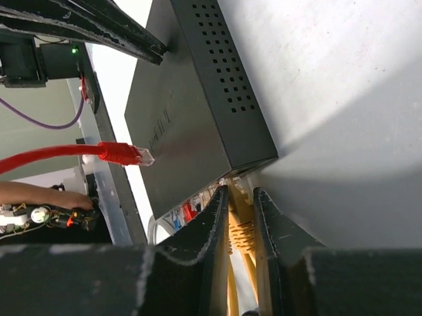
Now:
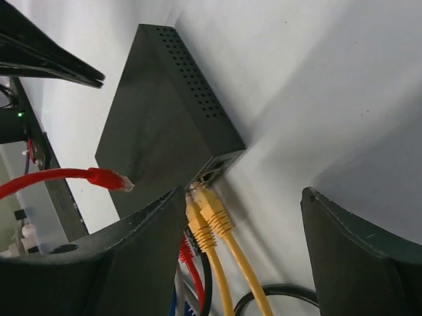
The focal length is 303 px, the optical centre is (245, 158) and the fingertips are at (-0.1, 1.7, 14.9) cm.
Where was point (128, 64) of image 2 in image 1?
[149, 24]
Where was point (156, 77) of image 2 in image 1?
[174, 49]
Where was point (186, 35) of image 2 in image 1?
out of view
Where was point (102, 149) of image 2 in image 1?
[129, 109]
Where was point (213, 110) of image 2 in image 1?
[242, 102]
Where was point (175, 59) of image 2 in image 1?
[202, 26]
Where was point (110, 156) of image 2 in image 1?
[135, 120]
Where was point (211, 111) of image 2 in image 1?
[240, 103]
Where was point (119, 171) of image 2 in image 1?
[141, 141]
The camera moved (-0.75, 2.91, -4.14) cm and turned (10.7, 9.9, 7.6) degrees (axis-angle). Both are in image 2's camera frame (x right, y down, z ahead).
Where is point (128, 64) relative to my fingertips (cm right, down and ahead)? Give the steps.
Match in image 1: (149, 24)
Lens distortion: small
Corrected for the turn = (149, 24) rotated by (-10.7, -9.9, -7.6) degrees = (81, 97)
Shift in x = 81 - 128 = -47 px
Pixels from centre = 81 - 245 = -164 px
Depth = (focal length × move right - pixels from centre × move ahead) / shift = (303 × (-0.75) - (-164) × (-4.14)) / (-47) = (-227.25 - 678.96) / (-47) = -906.21 / (-47) = 19.3 cm
Right of the camera = (x - centre x) × depth / focal length = (128 - 245) × 19.3 / 303 = -7.5 cm
Down from the camera = (y - centre y) × depth / focal length = (64 - 158) × 19.3 / 303 = -6.0 cm
From the fingertips = (right, down, depth) - fingertips = (-7.5, -6.0, 19.3) - (-0.1, 1.7, 14.9) = (-7.4, -7.7, 4.4) cm
Between the fingers? no
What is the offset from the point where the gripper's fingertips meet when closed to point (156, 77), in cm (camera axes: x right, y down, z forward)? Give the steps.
Match in image 1: (174, 49)
Lens distortion: small
Corrected for the turn = (174, 49) rotated by (-10.7, -9.9, -7.6) degrees = (110, 119)
Shift in x = 110 - 156 = -46 px
Pixels from centre = 110 - 245 = -135 px
Depth = (focal length × move right - pixels from centre × move ahead) / shift = (303 × (-0.75) - (-135) × (-4.14)) / (-46) = (-227.25 - 558.9) / (-46) = -786.15 / (-46) = 17.1 cm
Right of the camera = (x - centre x) × depth / focal length = (156 - 245) × 17.1 / 303 = -5.0 cm
Down from the camera = (y - centre y) × depth / focal length = (77 - 158) × 17.1 / 303 = -4.6 cm
From the fingertips = (right, down, depth) - fingertips = (-5.0, -4.6, 17.1) - (-0.1, 1.7, 14.9) = (-4.9, -6.3, 2.2) cm
Between the fingers? no
